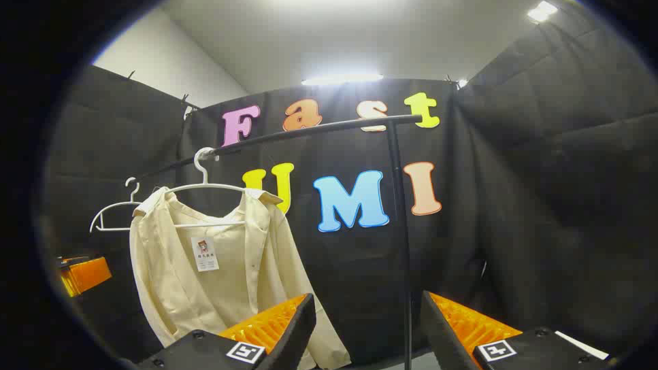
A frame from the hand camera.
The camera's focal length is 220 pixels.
**Which has the lower depth value, the spot at (295, 166) or the spot at (382, 264)?**
spot at (382, 264)

**Is the distance from the camera to the spot at (392, 311) greater than the distance to the spot at (395, 53)?**
Nope.

**Is the spot at (329, 360) less than 10 in away from where the picture was taken?**
Nope.

**Is distance camera to the spot at (456, 104) smaller than 60 in?**
Yep.

